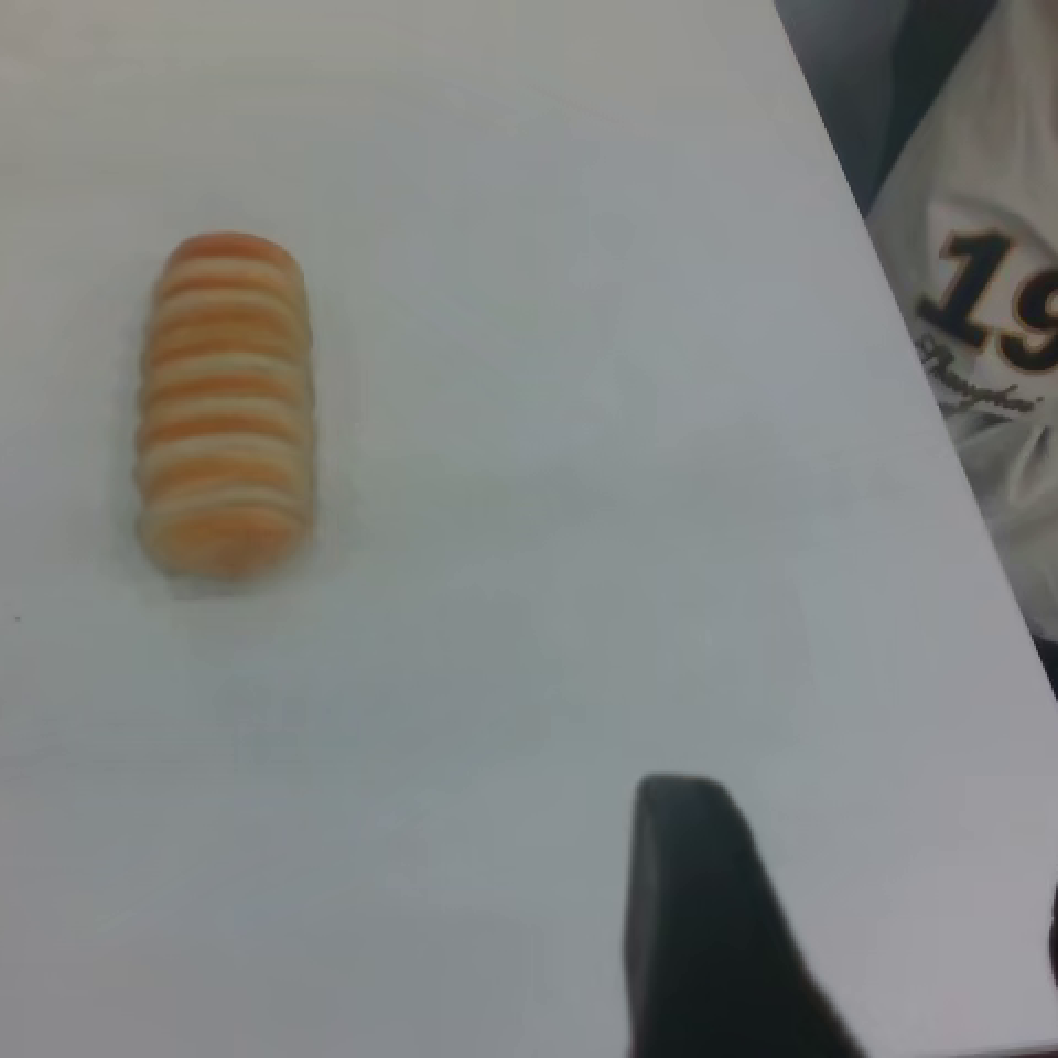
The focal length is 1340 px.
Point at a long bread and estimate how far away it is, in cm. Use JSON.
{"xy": [225, 406], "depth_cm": 47.0}
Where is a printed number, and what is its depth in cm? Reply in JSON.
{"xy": [992, 329], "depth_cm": 65.6}
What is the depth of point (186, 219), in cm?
56.3
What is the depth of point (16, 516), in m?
0.487
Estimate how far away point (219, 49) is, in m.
0.616
